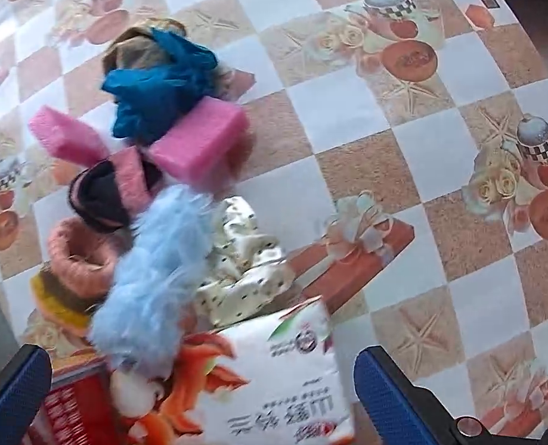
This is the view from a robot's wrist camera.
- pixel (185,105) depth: 272 mm.
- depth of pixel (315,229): 272 mm.
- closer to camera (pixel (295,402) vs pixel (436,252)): Pixel (295,402).
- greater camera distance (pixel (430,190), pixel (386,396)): Pixel (430,190).
